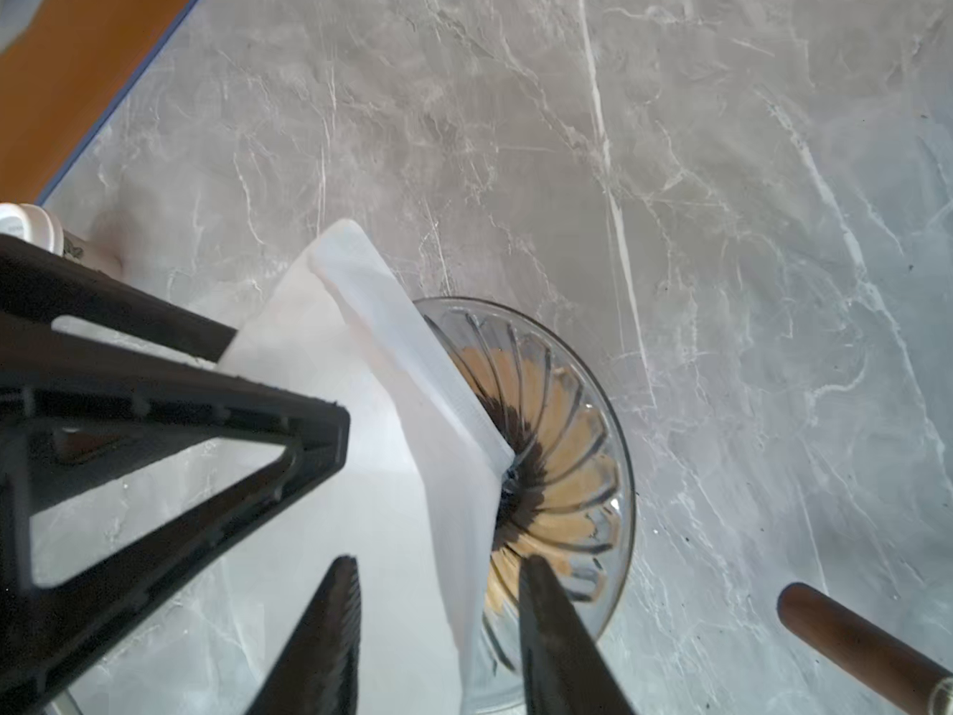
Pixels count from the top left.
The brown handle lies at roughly 20.0 centimeters from the camera.
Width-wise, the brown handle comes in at 2.1 centimeters.
